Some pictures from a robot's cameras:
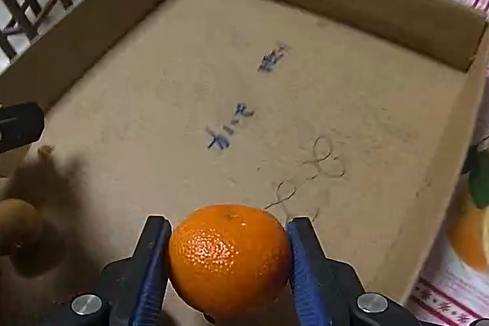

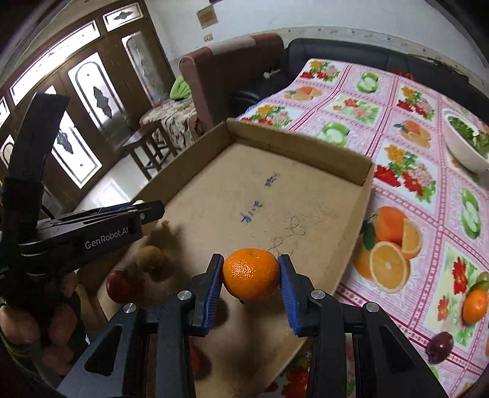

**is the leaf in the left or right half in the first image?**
right

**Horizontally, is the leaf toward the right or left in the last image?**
right

